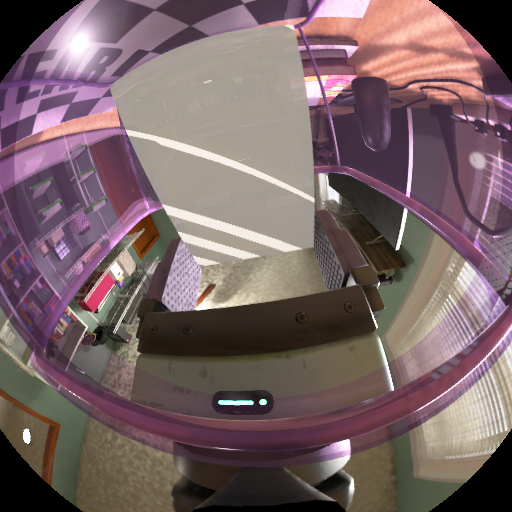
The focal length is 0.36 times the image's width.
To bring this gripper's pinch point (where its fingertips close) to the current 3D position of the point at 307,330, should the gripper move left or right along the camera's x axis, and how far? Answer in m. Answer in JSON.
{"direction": "right", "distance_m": 0.021}

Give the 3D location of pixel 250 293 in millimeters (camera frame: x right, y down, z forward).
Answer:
(-64, 440, 2151)

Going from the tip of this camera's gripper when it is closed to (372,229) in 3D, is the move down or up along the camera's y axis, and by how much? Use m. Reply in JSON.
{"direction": "up", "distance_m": 0.173}

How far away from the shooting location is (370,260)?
875 mm

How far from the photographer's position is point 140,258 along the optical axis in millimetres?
2657

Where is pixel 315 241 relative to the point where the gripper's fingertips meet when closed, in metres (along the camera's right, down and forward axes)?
(0.046, -0.002, -0.004)

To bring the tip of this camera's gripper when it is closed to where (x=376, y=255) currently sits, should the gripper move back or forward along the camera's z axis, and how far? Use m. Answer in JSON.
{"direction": "forward", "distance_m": 0.762}

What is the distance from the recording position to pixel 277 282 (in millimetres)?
2208

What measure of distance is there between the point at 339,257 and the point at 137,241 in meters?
3.377

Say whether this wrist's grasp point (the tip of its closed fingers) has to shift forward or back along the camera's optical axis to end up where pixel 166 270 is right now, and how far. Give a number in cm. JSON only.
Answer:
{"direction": "back", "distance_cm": 2.9}

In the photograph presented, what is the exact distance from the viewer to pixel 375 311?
6.1cm

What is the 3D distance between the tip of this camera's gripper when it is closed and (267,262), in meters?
2.433

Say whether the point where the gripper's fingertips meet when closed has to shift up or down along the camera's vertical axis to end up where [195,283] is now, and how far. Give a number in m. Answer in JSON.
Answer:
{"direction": "down", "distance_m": 0.029}

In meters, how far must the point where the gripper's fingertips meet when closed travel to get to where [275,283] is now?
2.111

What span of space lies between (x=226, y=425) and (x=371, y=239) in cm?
124.5

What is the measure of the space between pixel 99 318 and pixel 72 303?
43.9 cm

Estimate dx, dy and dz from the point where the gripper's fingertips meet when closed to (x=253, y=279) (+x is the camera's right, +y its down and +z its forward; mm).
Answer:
(-28, 305, 2206)

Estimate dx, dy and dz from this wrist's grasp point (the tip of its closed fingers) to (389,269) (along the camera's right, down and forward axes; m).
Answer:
(0.695, 0.078, 0.660)

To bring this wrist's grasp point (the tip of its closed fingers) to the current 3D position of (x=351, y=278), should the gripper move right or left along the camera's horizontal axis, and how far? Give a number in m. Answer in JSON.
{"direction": "right", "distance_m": 0.046}

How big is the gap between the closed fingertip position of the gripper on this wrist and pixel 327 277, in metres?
0.057
